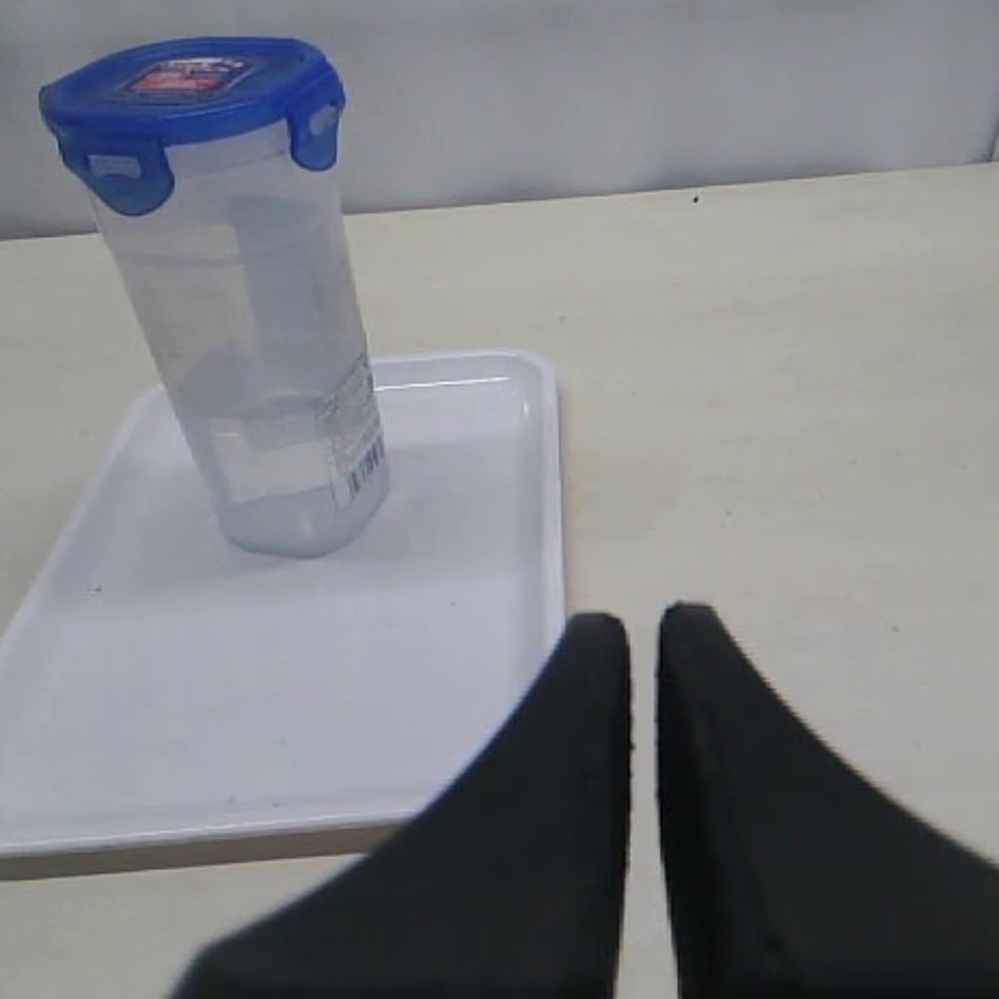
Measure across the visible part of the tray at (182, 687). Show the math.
Actual size ≈ 19.7 cm
Edges: (12, 625), (562, 577)
Size in the image = √((562 − 12)² + (625 − 577)²) = 552 px
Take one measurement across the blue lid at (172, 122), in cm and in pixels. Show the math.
Actual size ≈ 8.2 cm
Edges: (61, 150), (338, 81)
Size in the image = √((338 − 61)² + (150 − 81)²) = 285 px
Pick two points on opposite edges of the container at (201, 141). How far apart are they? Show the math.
Actual size ≈ 18.5 cm
Edges: (168, 44), (370, 516)
Size in the image = √((370 − 168)² + (516 − 44)²) = 513 px
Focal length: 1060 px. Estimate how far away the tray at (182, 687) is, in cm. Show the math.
Distance = focal length × actual size / size in the image = 1060 × 19.7 / 552 = 37.8 cm
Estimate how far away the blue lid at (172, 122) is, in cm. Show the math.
Distance = focal length × actual size / size in the image = 1060 × 8.2 / 285 = 30.5 cm
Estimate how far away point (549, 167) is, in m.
0.700
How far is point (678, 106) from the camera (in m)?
0.683
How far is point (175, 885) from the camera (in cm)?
30.7
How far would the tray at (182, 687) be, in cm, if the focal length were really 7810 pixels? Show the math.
Distance = focal length × actual size / size in the image = 7810 × 19.7 / 552 = 278.7 cm
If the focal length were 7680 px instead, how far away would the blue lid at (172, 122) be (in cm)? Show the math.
Distance = focal length × actual size / size in the image = 7680 × 8.2 / 285 = 221.0 cm
